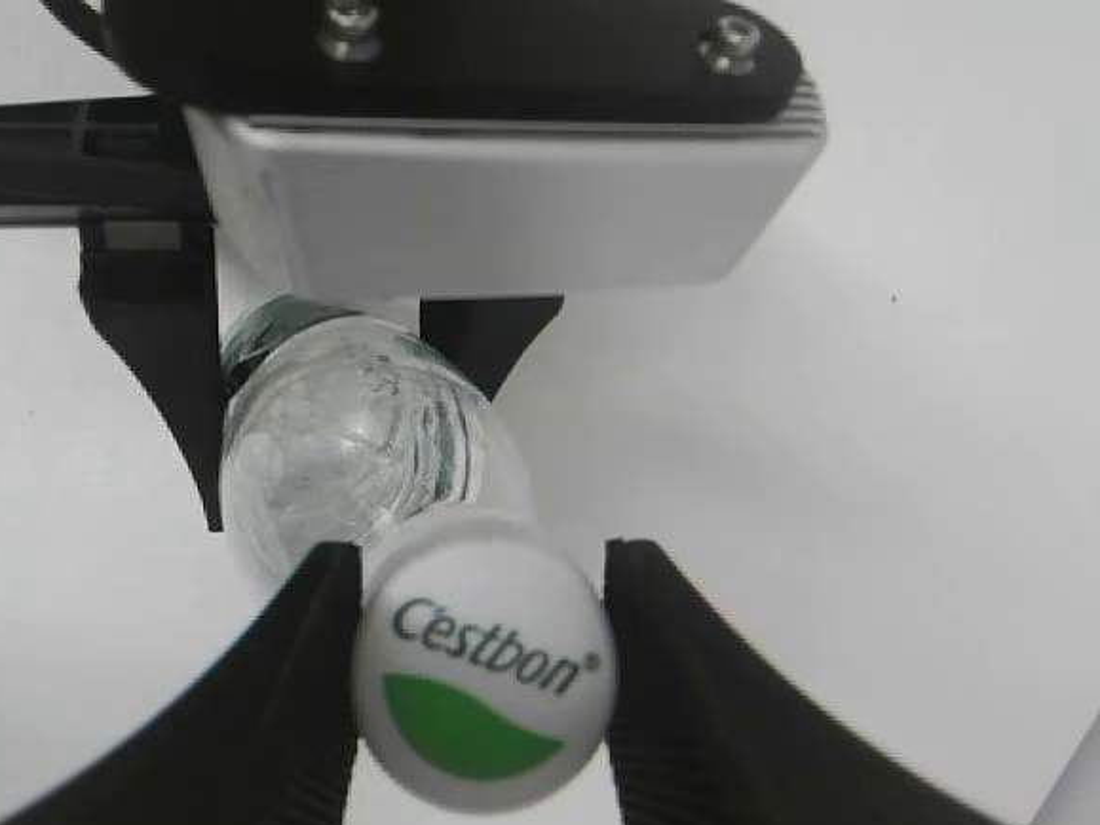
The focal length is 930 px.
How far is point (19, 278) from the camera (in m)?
0.25
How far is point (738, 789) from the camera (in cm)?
6.9
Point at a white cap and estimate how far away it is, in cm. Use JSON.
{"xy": [485, 683], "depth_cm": 10.7}
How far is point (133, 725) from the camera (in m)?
0.28
